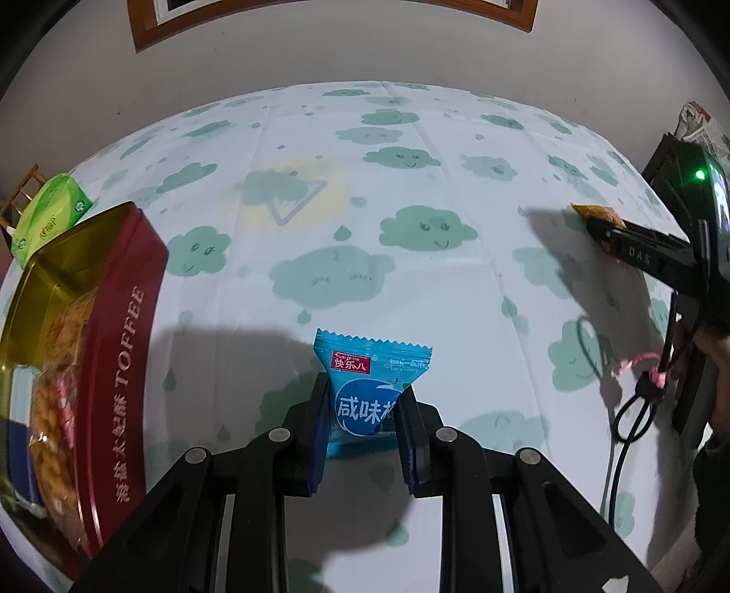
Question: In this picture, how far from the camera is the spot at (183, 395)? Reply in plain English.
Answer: 123 mm from the camera.

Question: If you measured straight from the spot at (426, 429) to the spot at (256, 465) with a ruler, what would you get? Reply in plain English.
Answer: About 50 mm.

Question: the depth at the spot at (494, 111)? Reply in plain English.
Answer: Estimated at 324 mm.

